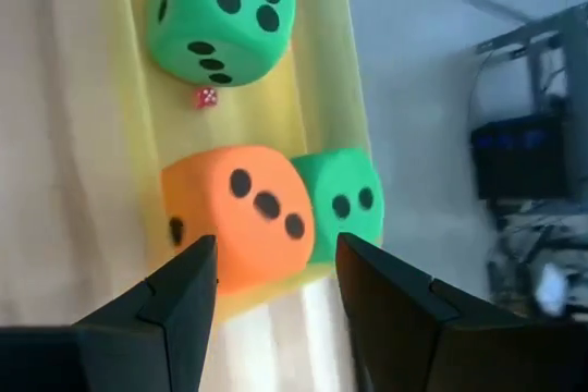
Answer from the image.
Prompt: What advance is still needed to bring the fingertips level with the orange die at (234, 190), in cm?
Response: ~8.7 centimeters

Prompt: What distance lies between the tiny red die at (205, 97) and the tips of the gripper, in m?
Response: ~0.199 meters

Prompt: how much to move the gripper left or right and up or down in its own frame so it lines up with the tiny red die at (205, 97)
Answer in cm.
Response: 4.7 centimeters to the left, 3.0 centimeters up

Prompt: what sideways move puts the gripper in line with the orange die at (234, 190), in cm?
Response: 2.0 centimeters to the left

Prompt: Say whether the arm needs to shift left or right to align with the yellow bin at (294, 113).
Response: right

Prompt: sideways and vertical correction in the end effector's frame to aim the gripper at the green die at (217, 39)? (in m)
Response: 0.032 meters to the left, 0.068 meters up

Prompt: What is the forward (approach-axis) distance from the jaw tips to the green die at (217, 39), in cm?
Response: ~13.7 centimeters

